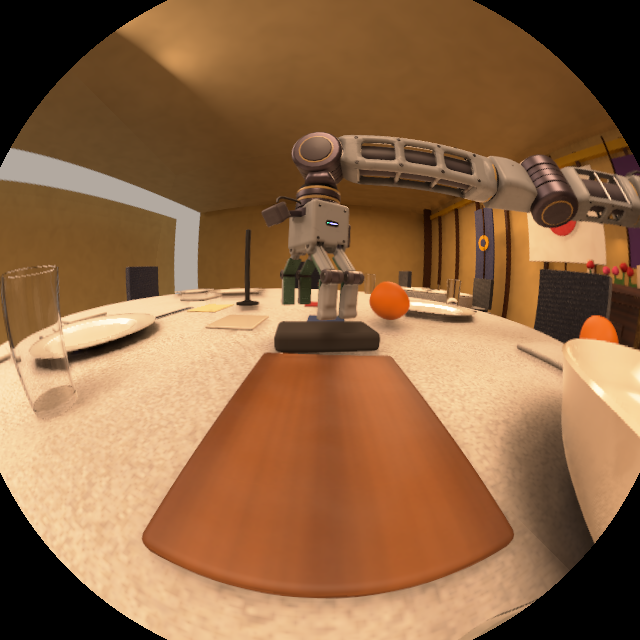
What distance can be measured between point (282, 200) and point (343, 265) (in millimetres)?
6679

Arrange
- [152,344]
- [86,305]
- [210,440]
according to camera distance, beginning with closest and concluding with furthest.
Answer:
1. [210,440]
2. [152,344]
3. [86,305]

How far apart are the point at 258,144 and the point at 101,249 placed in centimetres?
473.6

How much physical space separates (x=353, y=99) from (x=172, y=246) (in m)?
7.627

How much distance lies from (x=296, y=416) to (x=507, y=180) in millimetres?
388

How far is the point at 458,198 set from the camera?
13.251ft

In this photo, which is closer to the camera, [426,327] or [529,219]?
[426,327]

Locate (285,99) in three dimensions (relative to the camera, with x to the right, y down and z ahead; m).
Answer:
(-0.432, -2.759, 1.621)

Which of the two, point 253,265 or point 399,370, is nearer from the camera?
point 399,370

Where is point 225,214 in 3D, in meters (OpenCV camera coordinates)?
(-3.205, -3.578, 6.150)

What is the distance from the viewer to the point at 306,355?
0.230 m

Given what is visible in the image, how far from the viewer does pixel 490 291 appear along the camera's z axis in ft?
7.890

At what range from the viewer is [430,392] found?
0.559 feet

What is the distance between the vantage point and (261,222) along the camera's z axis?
621.9 centimetres

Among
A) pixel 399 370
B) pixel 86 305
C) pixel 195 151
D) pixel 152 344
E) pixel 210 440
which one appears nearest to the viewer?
pixel 210 440

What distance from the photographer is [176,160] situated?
258.6cm

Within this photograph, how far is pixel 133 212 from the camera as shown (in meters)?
4.047

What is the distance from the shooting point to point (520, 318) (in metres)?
2.518

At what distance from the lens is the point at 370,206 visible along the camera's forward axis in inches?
238.37

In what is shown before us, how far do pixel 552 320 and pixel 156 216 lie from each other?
879.6cm

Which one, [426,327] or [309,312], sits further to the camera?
[309,312]

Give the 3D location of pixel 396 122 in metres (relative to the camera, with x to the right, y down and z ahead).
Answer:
(1.080, -2.789, 1.956)

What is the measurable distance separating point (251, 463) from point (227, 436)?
0.083 ft
